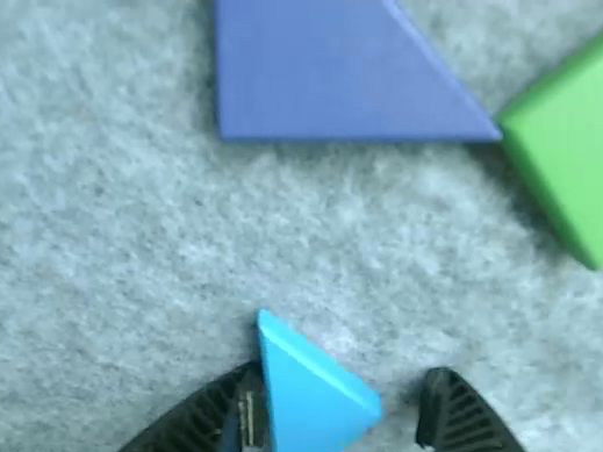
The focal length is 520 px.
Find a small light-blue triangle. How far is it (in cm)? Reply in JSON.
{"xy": [310, 409], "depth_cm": 10.7}
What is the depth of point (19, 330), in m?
0.111
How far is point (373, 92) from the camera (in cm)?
8.0
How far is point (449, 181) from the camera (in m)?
0.095
